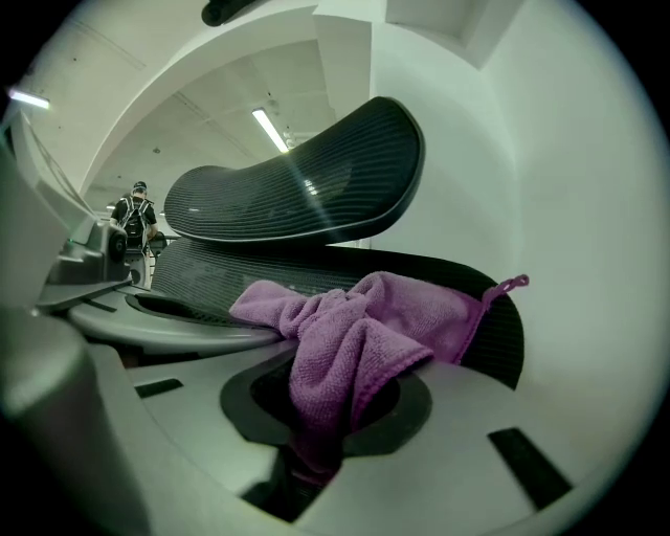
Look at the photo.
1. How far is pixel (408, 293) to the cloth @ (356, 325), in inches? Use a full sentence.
The distance separating pixel (408, 293) and the cloth @ (356, 325) is roughly 1.9 in.
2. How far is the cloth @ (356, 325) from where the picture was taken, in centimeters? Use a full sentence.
In this image, the depth of the cloth @ (356, 325) is roughly 8.1 cm.
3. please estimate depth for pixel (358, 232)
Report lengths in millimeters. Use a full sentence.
The distance from the camera to pixel (358, 232) is 98 mm.
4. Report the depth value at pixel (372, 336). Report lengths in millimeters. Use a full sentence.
From where the picture was taken, pixel (372, 336) is about 74 mm away.
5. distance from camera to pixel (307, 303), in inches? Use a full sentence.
In this image, the depth of pixel (307, 303) is roughly 4.3 in.
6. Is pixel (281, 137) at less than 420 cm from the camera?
yep
